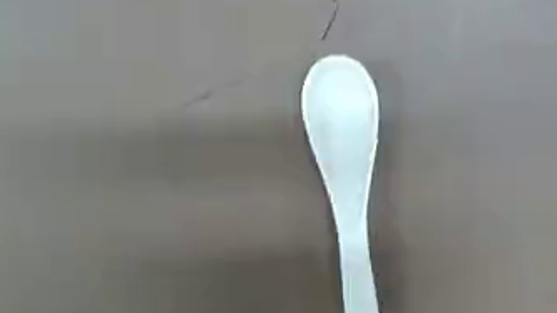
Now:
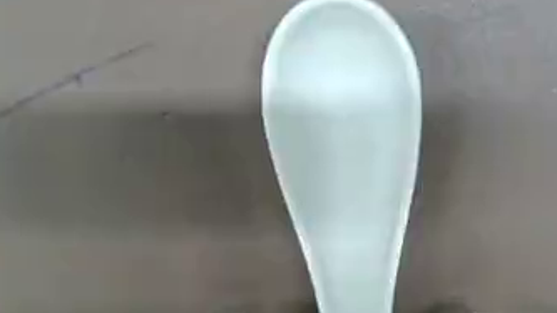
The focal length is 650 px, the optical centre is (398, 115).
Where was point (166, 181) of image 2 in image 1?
[252, 150]
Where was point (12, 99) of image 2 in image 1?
[172, 110]
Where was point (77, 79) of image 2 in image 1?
[205, 99]
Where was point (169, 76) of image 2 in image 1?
[252, 96]
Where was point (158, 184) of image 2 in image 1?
[248, 151]
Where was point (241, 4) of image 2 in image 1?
[288, 58]
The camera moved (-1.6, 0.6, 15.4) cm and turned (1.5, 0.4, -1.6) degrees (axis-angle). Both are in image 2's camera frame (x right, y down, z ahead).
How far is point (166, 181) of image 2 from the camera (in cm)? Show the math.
Match in image 1: (252, 150)
Lens distortion: small
Corrected for the turn = (252, 150) rotated by (-1.5, -0.4, 1.6) degrees = (246, 163)
Parallax in x = 246 − 166 = 80 px
Pixels from centre = 246 − 398 = -152 px
Depth = (focal length × move right − pixels from centre × move ahead) ÷ parallax = (650 × (-1.6) − (-152) × 15.4) ÷ 80 = (-1040 − (-2340.8)) ÷ 80 = 1300.8 ÷ 80 = 16.3 cm
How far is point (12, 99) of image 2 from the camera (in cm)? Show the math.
Match in image 1: (172, 110)
Lens distortion: small
Corrected for the turn = (172, 110) rotated by (-1.5, -0.4, 1.6) degrees = (167, 121)
Parallax in x = 167 − 12 = 155 px
Pixels from centre = 167 − 398 = -231 px
Depth = (focal length × move right − pixels from centre × move ahead) ÷ parallax = (650 × (-1.6) − (-231) × 15.4) ÷ 155 = (-1040 − (-3557.4)) ÷ 155 = 2517.4 ÷ 155 = 16.2 cm
